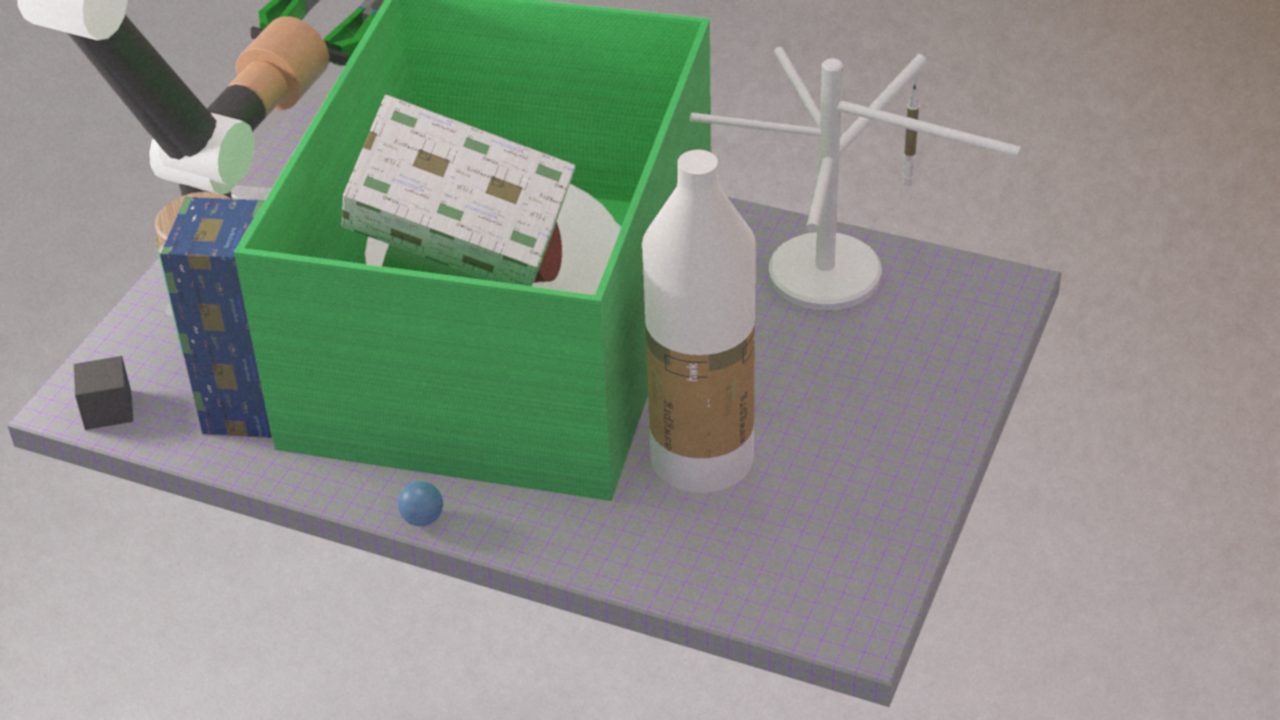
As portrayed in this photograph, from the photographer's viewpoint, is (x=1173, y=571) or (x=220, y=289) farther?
(x=1173, y=571)

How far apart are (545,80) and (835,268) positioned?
325 millimetres

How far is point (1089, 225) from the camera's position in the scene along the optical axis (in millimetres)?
3039

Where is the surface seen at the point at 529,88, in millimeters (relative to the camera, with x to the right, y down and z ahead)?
(-104, -257, 1992)

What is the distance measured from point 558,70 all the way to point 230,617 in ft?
2.983

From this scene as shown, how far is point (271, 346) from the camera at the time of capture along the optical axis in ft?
5.684

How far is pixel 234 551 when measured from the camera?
8.575 feet

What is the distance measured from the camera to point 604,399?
1682 millimetres

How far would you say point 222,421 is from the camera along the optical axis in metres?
1.821

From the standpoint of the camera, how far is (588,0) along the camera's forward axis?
3.523 metres

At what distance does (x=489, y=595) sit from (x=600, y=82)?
807 millimetres

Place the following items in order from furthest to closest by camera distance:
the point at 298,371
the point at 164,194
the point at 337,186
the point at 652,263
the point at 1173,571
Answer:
1. the point at 164,194
2. the point at 1173,571
3. the point at 337,186
4. the point at 298,371
5. the point at 652,263

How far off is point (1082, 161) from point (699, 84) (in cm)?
140.0

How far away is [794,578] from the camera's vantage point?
169.0 cm

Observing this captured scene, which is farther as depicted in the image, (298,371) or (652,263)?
(298,371)

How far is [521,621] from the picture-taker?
251.5 cm

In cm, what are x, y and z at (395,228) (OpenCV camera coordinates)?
(-19.6, -10.5, 168.7)
